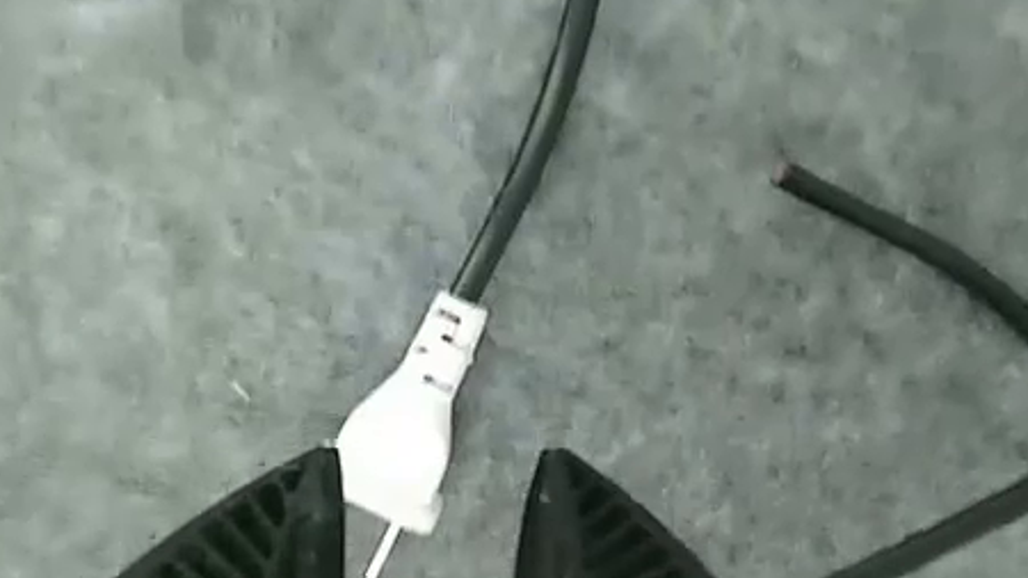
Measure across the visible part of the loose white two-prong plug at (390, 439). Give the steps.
True span ≈ 2.0 cm
Endpoints: (341, 428), (450, 454)
Apparent span = √((450 − 341)² + (454 − 428)²) = 112 px
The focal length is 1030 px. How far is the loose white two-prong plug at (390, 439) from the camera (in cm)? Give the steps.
Depth = focal length × true span ÷ apparent span = 1030 × 2.0 ÷ 112 = 18.4 cm
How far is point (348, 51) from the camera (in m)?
0.17
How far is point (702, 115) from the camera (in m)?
0.18
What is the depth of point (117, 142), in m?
0.18
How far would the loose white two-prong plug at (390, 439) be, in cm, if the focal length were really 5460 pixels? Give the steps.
Depth = focal length × true span ÷ apparent span = 5460 × 2.0 ÷ 112 = 97.5 cm
